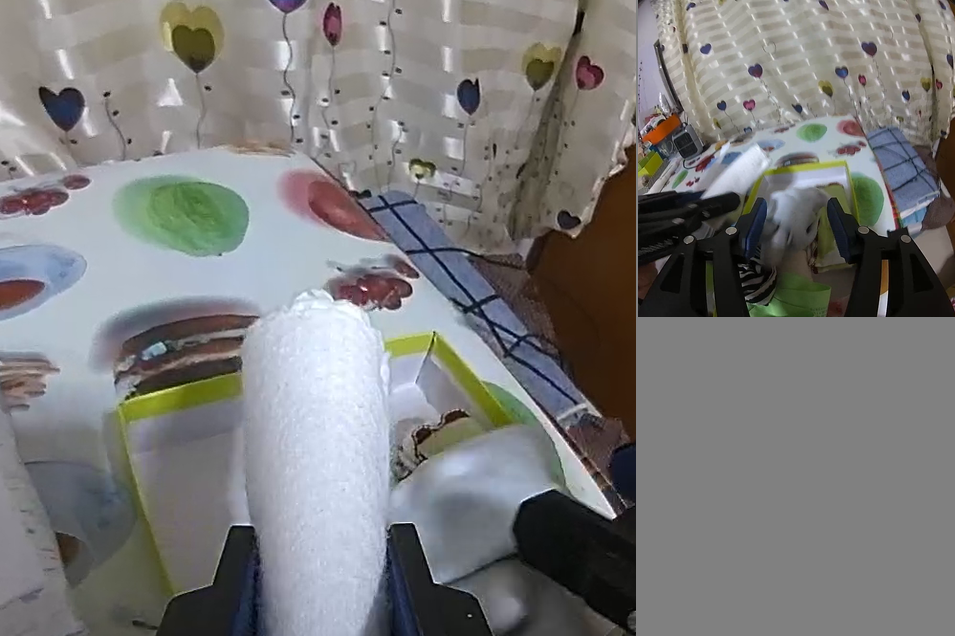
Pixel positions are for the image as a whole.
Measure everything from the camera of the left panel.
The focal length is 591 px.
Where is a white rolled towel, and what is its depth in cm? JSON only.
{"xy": [315, 487], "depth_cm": 11.0}
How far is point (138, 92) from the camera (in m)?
0.492
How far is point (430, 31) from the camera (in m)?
0.577
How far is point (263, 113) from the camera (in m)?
0.546
